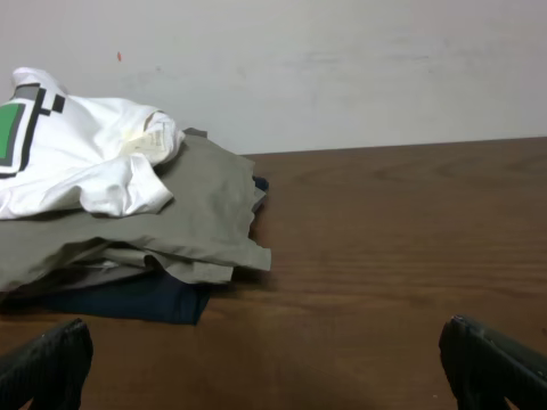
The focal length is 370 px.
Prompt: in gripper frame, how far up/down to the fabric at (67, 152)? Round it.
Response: 4 cm down

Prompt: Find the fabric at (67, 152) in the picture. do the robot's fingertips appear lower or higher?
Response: lower

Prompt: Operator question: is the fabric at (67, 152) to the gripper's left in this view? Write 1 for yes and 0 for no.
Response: 1

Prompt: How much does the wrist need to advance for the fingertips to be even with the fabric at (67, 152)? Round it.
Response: 27 cm

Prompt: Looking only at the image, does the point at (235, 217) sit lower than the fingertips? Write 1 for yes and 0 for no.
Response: 0

